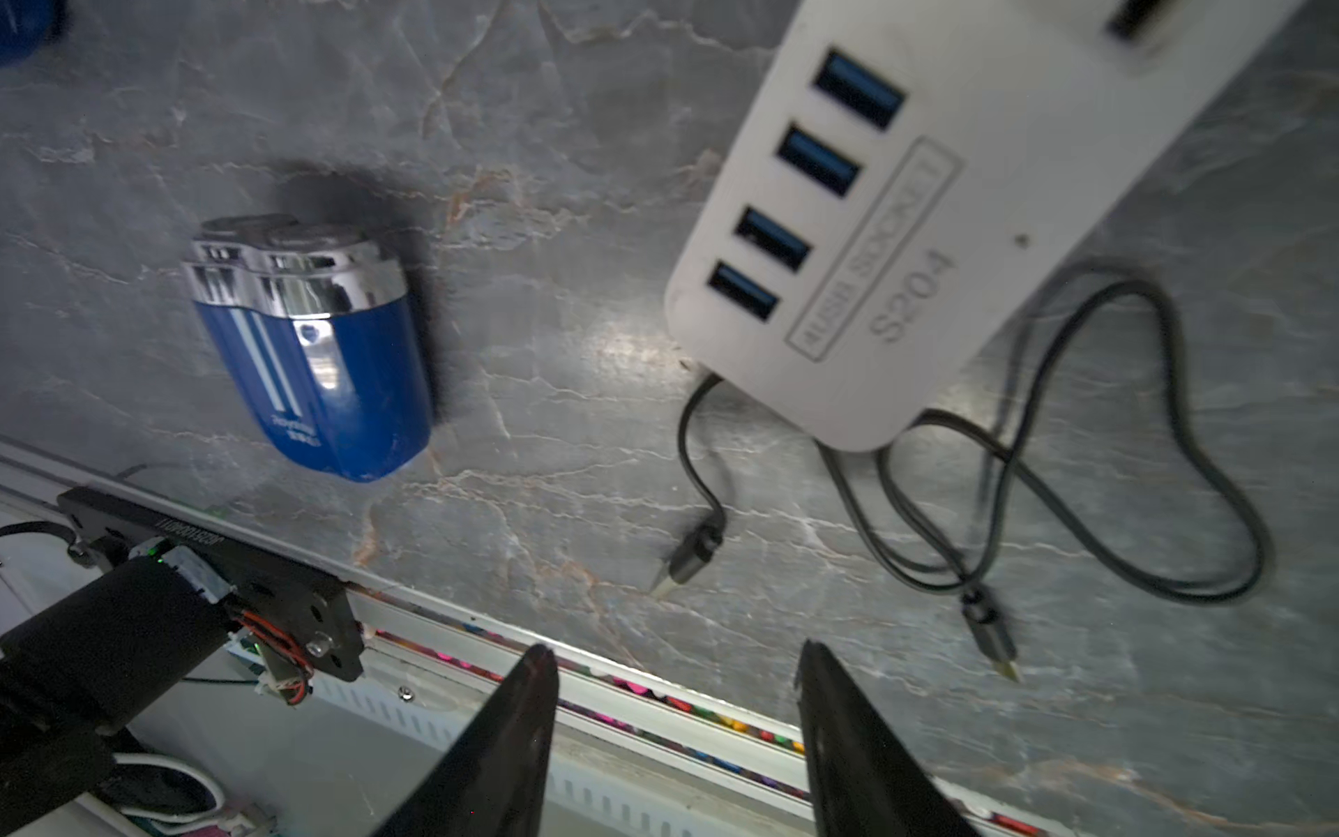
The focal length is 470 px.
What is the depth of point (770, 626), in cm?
15.8
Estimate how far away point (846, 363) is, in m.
0.08
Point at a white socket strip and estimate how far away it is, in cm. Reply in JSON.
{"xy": [978, 182], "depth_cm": 6.8}
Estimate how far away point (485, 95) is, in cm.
11.1
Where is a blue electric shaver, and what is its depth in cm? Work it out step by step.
Location: (311, 347)
Edge pixels: (233, 381), (412, 288)
Apparent span = sqrt((412 - 233)^2 + (381 - 288)^2) = 202 px
True span: about 5.6 cm
Depth = focal length * true span / apparent span = 470 * 5.6 / 202 = 13.0 cm
